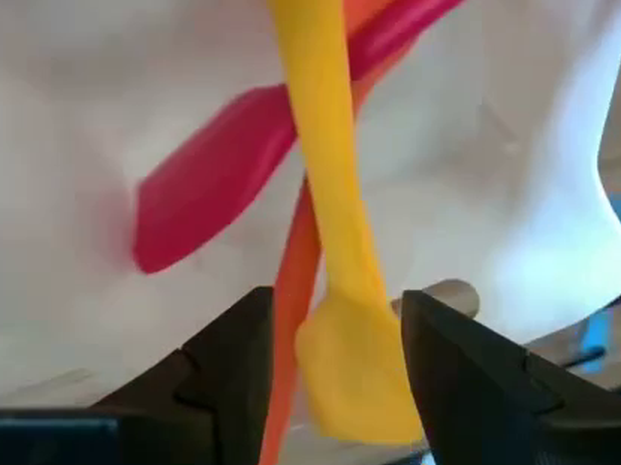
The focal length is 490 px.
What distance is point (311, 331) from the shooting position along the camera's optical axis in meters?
0.132

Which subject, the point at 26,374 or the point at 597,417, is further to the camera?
the point at 26,374

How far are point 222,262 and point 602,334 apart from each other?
34.2 centimetres

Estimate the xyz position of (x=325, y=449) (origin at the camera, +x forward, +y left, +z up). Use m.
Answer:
(0.473, -0.014, -0.213)

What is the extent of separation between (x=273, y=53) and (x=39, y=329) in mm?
167

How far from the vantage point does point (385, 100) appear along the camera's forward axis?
0.172 metres

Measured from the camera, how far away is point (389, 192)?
211 millimetres

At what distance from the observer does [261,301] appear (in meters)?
0.098

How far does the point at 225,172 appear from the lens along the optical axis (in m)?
0.114

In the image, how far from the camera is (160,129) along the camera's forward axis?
0.157 m

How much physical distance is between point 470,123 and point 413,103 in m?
0.030

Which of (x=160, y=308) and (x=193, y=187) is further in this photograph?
(x=160, y=308)

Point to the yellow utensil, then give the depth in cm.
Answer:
(334, 260), 11.9 cm

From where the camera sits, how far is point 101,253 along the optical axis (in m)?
0.193

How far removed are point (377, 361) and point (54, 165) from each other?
0.120 m

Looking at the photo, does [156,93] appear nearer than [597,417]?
No

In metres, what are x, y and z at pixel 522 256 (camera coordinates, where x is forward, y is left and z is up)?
(0.161, -0.070, -0.008)

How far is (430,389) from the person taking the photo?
9.0 cm
